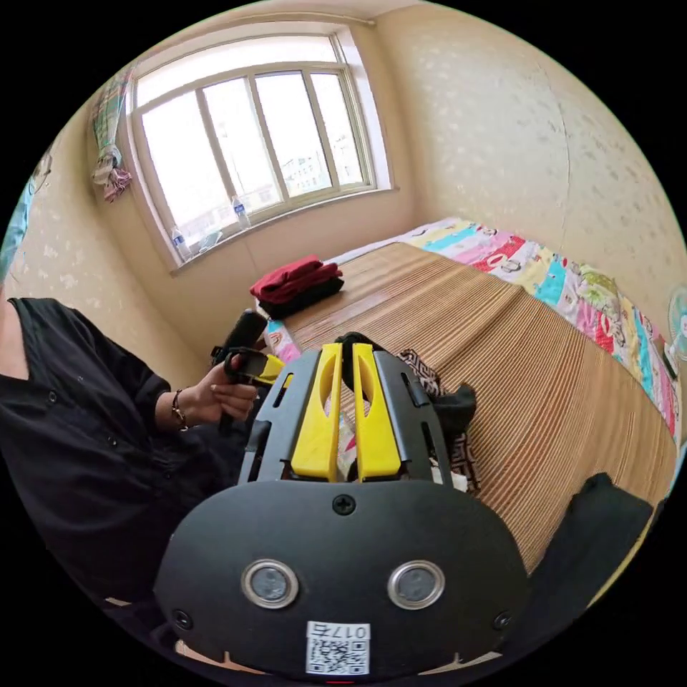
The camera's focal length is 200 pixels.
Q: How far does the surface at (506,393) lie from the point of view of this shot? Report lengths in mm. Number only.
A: 370
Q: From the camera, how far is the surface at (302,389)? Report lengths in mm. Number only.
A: 86
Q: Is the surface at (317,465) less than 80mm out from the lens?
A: Yes
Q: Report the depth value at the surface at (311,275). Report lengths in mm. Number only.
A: 715
